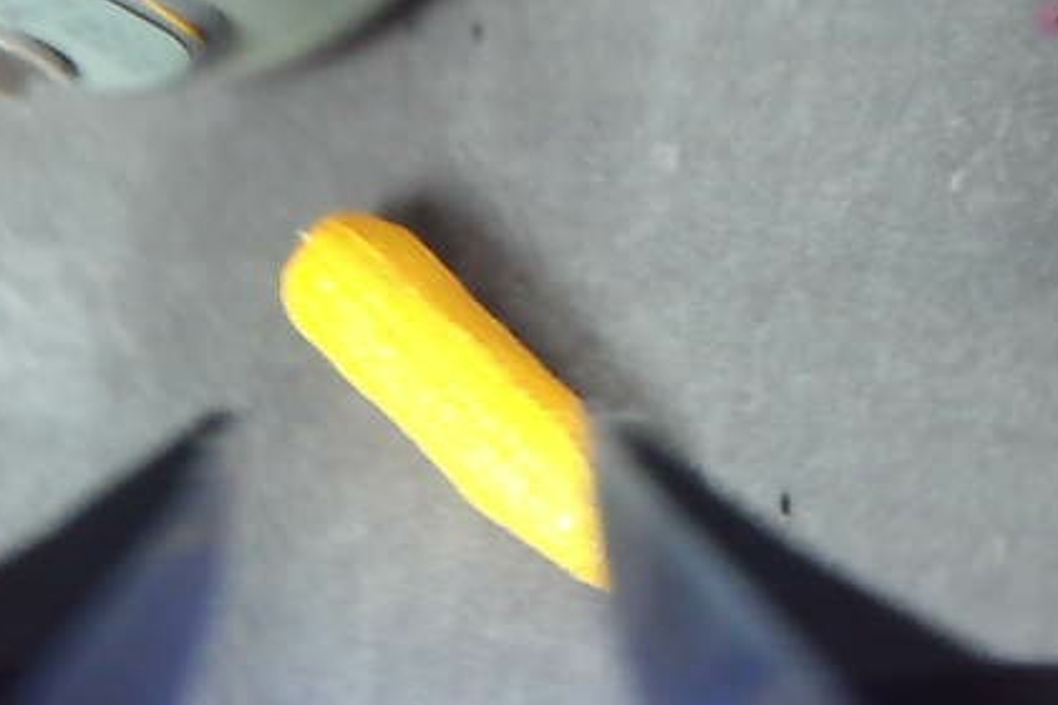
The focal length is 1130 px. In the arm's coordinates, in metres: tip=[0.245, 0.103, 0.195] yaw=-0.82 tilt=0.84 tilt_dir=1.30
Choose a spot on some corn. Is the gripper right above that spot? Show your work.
Corn: pixel (366, 290)
Where the gripper would land: (809, 548)
Offset right in the picture ≈ -0.106 m
Offset up in the picture ≈ 0.069 m
Picture right, in the arm's axes = (cos(yaw), sin(yaw)) = (cos(-0.82), sin(-0.82)) = (0.682, -0.731)
Picture up, in the arm's axes = (-sin(yaw), cos(yaw)) = (0.731, 0.682)
Move = offset right · picture right + offset up · picture up = -0.106 · (0.682, -0.731) + 0.069 · (0.731, 0.682) = (-0.022, 0.125) m
New position = tip + move = (0.245, 0.103) + (-0.022, 0.125) = (0.223, 0.228) m
Length of the move = √((-0.022)² + 0.125²) = 0.127 m
Lined up (within 0.02 m)? 0.127 ≥ 0.02, so no
